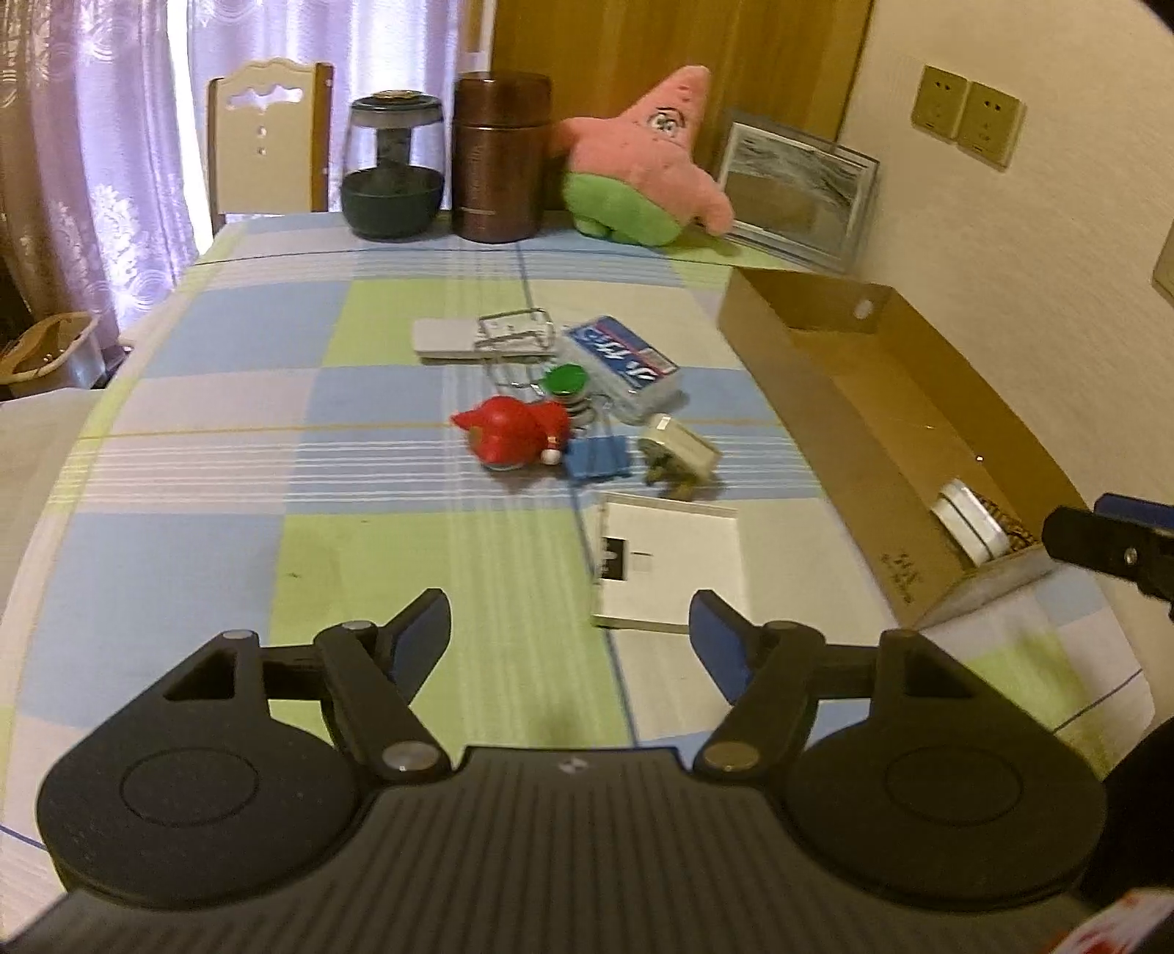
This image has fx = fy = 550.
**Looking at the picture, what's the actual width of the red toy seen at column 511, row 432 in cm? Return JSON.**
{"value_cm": 4.4}

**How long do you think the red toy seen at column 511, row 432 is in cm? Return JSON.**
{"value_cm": 6.4}

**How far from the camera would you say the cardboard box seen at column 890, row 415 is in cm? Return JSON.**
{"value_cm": 43.4}

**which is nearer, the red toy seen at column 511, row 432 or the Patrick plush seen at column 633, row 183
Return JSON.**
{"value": "red toy"}

